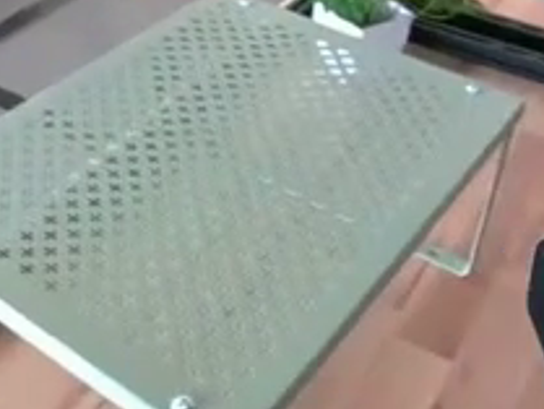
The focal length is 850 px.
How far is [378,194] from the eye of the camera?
45.5cm

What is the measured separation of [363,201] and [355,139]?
0.182ft

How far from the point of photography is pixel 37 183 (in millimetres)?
429

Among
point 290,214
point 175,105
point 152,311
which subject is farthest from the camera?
point 175,105

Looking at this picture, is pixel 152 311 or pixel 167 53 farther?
pixel 167 53

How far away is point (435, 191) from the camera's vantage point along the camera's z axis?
1.510 ft

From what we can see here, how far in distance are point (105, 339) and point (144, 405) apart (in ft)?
0.121

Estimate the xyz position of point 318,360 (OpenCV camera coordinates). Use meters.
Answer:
(0.019, 0.066, 0.371)

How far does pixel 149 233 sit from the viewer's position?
16.23 inches

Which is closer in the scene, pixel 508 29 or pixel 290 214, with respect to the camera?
pixel 290 214

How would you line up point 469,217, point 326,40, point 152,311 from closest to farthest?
point 152,311 < point 326,40 < point 469,217

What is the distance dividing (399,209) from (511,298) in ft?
0.703

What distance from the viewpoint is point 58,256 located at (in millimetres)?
392

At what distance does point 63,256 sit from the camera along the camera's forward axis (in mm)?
393

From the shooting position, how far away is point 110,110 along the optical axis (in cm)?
48.5

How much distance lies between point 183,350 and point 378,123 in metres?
0.206

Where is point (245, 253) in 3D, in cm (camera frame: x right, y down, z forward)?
(-1.4, 2.3, 40.9)

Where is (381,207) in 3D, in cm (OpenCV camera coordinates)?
(5.4, 0.1, 44.6)

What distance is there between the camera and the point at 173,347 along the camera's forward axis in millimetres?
361

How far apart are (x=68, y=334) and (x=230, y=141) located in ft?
0.530

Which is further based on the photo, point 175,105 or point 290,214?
point 175,105

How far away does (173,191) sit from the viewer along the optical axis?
439mm

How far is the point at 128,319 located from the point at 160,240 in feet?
0.170
